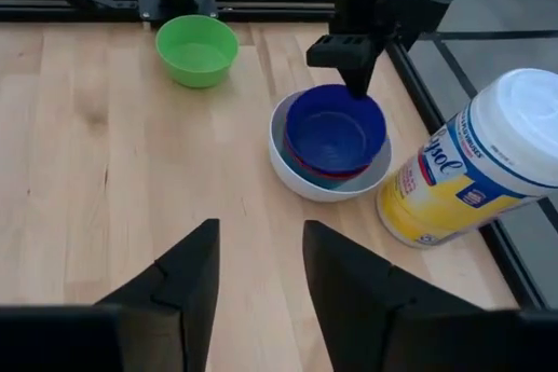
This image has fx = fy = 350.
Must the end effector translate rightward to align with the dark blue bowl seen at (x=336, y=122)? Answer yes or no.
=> yes
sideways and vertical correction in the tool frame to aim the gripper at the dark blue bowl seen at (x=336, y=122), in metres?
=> Move 0.124 metres to the right and 0.037 metres down.
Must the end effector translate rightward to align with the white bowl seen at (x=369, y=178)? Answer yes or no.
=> yes
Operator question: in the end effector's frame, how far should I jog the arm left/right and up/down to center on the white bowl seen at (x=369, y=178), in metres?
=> Aligning the claw with the white bowl seen at (x=369, y=178) in the tool frame takes 0.155 metres to the right and 0.094 metres down.
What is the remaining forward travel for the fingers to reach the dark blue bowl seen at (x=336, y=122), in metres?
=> About 0.366 metres, forward only.
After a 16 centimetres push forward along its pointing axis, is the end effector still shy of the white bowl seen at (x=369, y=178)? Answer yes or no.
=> yes
